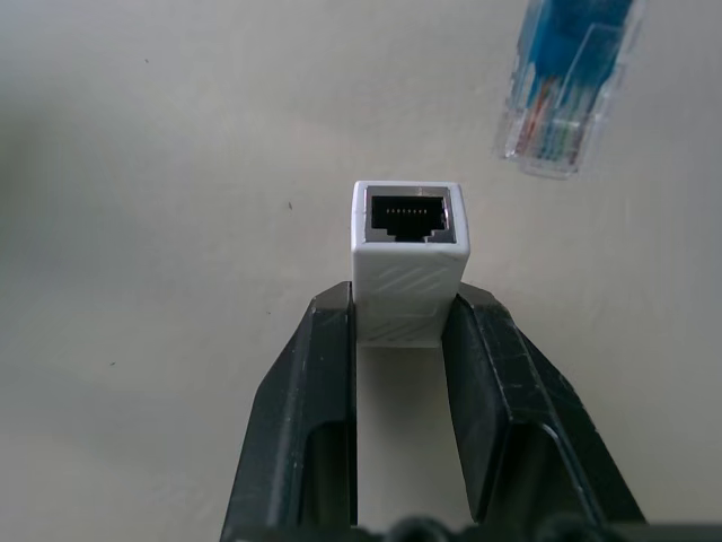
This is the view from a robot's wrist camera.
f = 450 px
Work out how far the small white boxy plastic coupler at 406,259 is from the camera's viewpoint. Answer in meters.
0.080 meters

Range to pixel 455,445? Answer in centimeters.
9.0 centimeters

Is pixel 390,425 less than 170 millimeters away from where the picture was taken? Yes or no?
Yes

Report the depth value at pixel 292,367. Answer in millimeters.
70 millimeters

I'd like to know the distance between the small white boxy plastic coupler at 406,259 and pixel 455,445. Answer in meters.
0.040 meters

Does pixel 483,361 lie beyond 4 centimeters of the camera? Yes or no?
Yes

